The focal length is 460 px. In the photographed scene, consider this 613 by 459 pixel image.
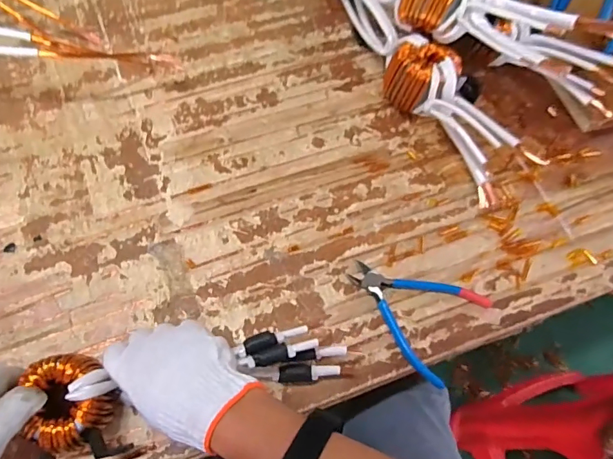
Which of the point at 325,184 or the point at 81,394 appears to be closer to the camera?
the point at 81,394

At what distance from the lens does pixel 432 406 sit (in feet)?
1.865

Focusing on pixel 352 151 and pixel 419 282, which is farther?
pixel 352 151

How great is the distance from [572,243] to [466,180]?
0.139 meters

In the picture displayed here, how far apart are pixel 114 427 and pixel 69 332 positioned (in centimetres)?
11.2

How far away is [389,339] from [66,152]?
44.5 centimetres

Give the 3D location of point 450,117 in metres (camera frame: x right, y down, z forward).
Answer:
(0.168, -0.132, 0.593)

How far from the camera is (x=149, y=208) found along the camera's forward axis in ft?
1.726

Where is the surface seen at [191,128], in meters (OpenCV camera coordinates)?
(-0.150, -0.129, 0.587)

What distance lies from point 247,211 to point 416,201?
0.204 meters

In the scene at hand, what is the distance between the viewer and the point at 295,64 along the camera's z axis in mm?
657

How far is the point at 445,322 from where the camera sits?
0.511 meters

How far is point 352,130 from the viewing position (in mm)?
615

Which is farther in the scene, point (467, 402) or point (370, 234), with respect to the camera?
point (467, 402)

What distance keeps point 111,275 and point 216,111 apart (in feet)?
0.844

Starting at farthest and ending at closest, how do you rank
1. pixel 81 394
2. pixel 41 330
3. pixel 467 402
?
pixel 467 402 > pixel 41 330 > pixel 81 394

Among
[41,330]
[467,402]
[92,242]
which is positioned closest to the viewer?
[41,330]

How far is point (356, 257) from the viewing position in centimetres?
53.1

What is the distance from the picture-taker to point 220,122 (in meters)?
0.596

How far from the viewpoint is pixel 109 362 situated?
0.369 m

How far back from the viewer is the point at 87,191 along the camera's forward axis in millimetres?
526

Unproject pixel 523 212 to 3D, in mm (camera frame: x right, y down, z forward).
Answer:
(256, -17, 593)

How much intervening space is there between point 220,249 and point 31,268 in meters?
0.212
